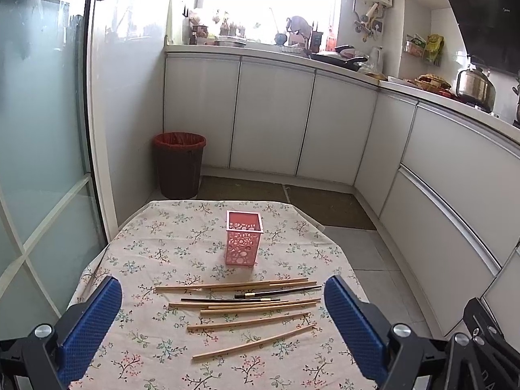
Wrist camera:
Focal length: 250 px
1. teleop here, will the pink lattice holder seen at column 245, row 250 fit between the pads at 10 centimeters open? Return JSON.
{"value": true}
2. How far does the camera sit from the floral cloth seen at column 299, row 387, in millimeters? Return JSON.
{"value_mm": 321}
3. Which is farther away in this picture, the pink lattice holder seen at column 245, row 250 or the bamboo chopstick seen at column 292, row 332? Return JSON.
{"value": "pink lattice holder"}
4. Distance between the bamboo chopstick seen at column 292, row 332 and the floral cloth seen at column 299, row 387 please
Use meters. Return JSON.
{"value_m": 0.112}
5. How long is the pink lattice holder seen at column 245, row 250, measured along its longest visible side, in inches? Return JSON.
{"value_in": 4.8}
